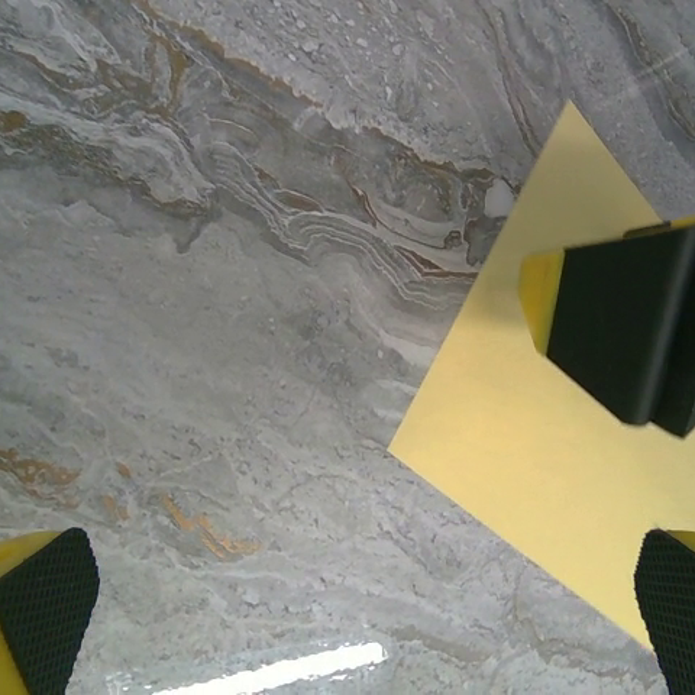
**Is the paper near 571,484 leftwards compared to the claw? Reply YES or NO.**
NO.

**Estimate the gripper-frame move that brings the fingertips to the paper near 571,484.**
Right: 8.8 cm, down: 8.4 cm, forward: 12.5 cm.

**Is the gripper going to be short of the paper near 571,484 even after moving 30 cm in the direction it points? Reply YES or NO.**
NO.

